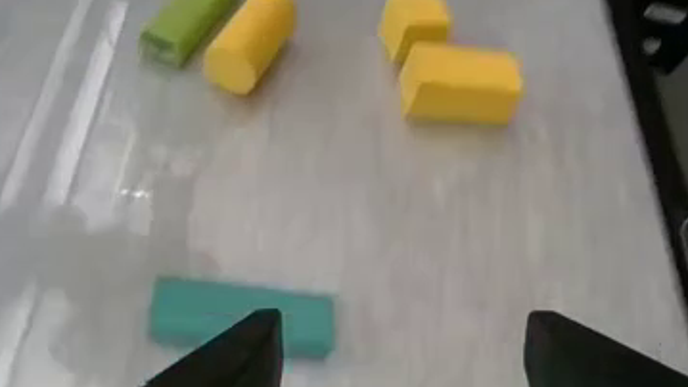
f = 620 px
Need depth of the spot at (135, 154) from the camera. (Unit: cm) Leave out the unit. 30.5
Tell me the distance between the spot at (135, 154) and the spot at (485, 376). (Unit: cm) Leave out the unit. 19.7
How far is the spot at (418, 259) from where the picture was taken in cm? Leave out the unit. 30.6
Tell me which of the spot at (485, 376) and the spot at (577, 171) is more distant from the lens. spot at (577, 171)
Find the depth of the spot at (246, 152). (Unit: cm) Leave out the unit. 32.0
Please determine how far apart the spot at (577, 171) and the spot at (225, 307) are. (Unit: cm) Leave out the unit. 22.5
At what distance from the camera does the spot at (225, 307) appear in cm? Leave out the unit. 25.1
